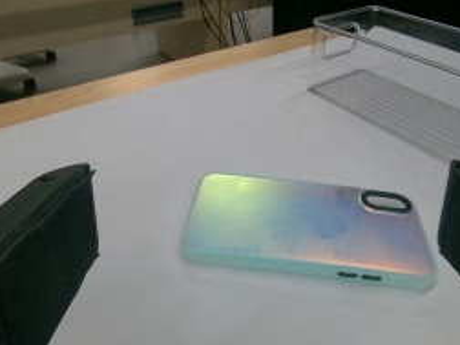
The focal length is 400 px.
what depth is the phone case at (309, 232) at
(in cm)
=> 24.1cm
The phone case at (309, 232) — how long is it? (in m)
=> 0.147m
